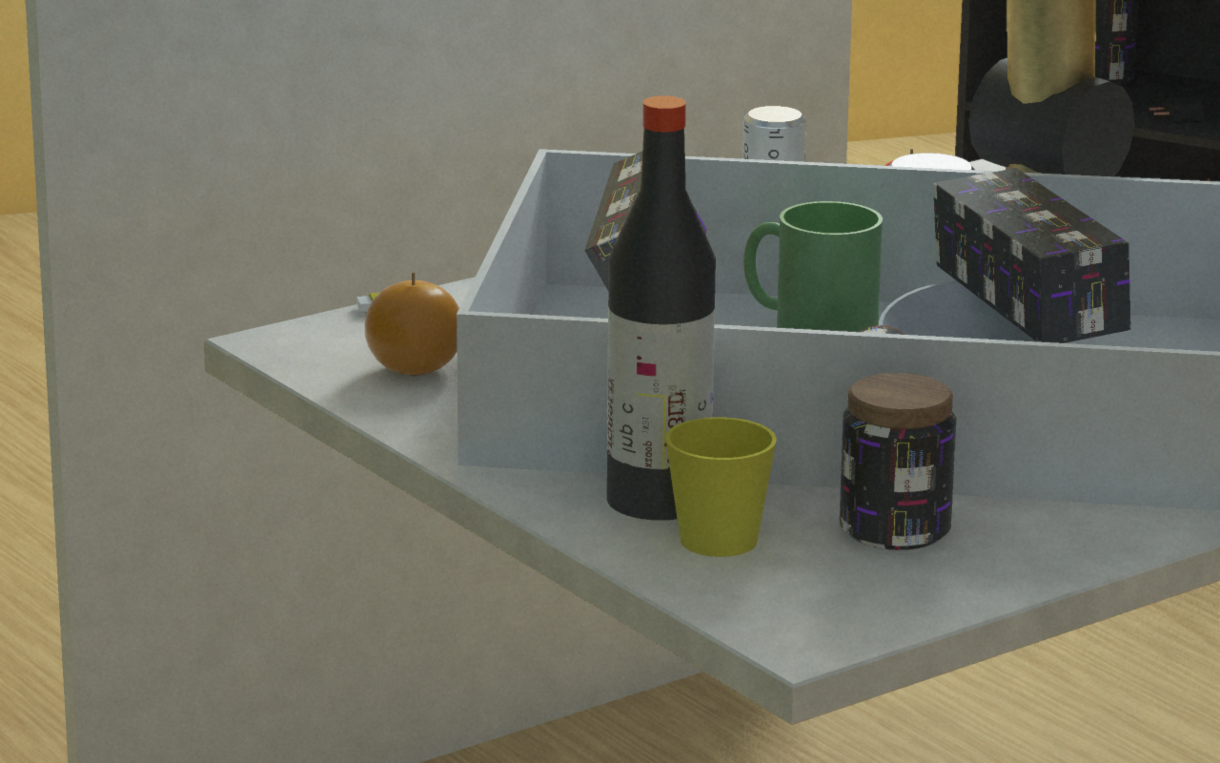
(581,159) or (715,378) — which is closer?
(715,378)

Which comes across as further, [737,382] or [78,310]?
[78,310]

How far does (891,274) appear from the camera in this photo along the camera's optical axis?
289.2cm

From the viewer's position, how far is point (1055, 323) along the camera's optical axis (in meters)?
2.597

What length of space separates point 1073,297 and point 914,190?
30.0cm

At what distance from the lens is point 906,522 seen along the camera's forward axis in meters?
2.425

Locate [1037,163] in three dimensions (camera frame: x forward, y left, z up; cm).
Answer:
(290.4, -35.9, 18.3)

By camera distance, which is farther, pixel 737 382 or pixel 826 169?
pixel 826 169

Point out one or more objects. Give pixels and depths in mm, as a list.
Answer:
- box (1032, 257): 2587 mm
- mug (823, 266): 2740 mm

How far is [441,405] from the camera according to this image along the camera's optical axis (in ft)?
8.809

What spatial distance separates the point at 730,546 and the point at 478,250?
0.909m

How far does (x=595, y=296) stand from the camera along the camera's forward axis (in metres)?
2.909

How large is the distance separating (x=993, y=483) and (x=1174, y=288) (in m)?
0.416

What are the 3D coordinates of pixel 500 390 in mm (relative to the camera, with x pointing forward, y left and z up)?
(2549, 80, -7)

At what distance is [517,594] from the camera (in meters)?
3.434

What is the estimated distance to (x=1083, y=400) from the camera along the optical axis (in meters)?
2.491

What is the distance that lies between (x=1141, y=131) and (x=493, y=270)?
1.621 m

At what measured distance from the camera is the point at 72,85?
2961 millimetres
